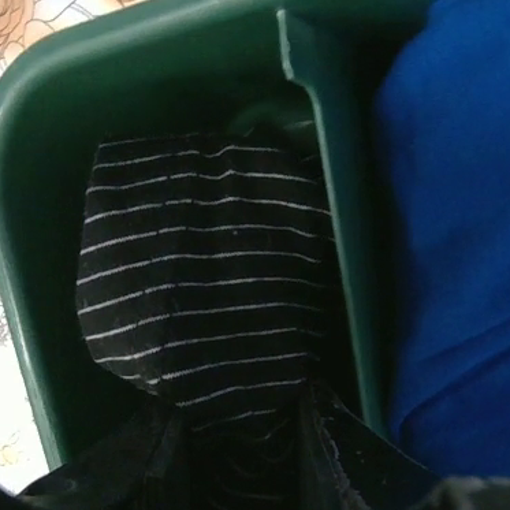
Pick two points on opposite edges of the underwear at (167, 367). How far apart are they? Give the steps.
True span ≈ 3.9 cm
Edge pixels: (94, 360), (303, 382)
Apparent span = sqrt((303 - 94)^2 + (382 - 360)^2) = 210 px
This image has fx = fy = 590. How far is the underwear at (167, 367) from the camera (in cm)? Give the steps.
Depth = focal length * true span / apparent span = 590 * 3.9 / 210 = 11.0 cm
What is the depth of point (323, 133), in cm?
9.5
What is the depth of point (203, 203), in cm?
11.3
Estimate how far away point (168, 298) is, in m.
0.107
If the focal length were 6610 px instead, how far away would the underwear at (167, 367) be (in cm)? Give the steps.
Depth = focal length * true span / apparent span = 6610 * 3.9 / 210 = 122.8 cm
